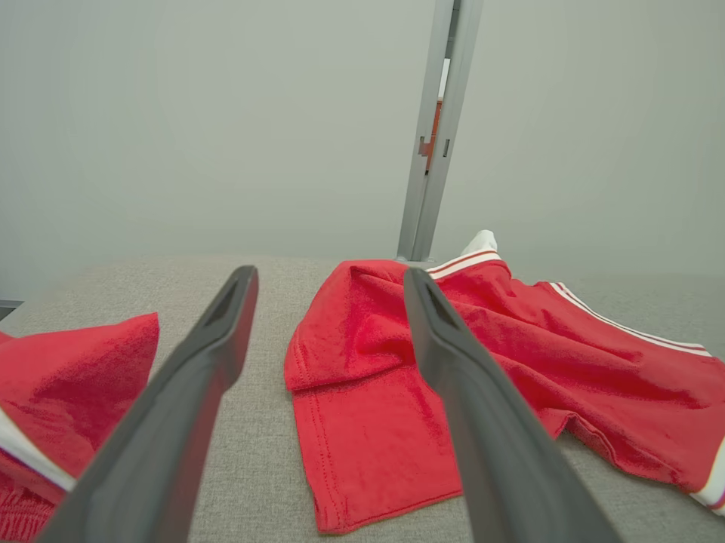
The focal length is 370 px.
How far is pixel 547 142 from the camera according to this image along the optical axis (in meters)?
0.771

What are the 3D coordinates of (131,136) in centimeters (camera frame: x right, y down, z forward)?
(-44.4, -26.0, 65.3)

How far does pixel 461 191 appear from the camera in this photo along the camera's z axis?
31.45 inches

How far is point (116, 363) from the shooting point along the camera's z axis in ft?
0.595

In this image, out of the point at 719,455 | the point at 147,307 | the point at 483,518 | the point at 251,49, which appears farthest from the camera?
the point at 251,49

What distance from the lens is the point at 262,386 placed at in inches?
11.00

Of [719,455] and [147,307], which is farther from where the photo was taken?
[147,307]

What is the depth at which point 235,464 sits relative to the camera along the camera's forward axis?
0.225m

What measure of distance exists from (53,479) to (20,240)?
0.842 m

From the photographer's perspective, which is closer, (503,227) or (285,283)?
(285,283)

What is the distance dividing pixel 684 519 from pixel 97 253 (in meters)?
0.955

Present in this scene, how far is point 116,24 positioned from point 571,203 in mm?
950

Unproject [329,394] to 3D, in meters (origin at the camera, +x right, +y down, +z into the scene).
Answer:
(-0.025, 0.092, 0.278)

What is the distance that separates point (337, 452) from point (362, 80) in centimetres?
63.8

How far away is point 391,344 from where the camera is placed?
0.304m

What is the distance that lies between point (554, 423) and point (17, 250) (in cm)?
102.2

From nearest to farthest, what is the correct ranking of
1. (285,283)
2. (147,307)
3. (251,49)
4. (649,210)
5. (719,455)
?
(719,455) < (147,307) < (285,283) < (251,49) < (649,210)

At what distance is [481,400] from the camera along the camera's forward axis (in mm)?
73

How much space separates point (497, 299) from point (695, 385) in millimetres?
163

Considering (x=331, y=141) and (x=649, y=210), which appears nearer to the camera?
(x=331, y=141)

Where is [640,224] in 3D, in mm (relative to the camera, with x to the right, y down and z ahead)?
(617, -106, 879)

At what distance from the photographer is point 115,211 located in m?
0.715

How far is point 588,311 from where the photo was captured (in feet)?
1.412
